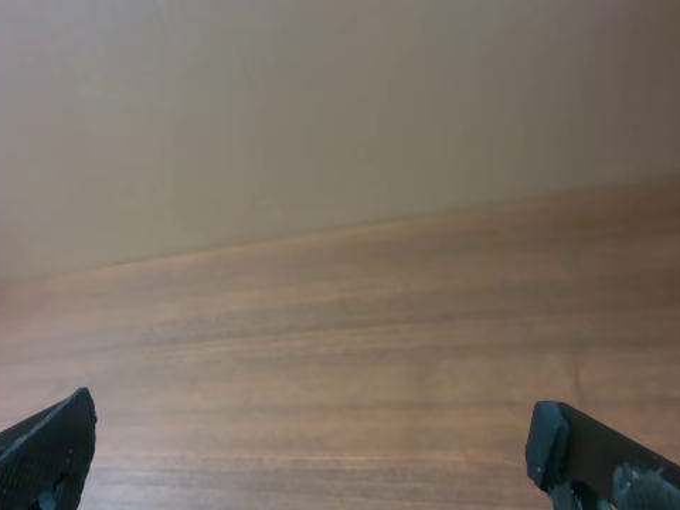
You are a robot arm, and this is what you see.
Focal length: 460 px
Can you tell me which is farther away, the point at (570, 244) or the point at (214, 50)?
The point at (214, 50)
Report the point-to-point distance between the point at (360, 230) and the point at (214, 50).
29.4 centimeters
What is the distance between the point at (570, 244) and the point at (400, 418), measured point to point?
27.3 centimeters
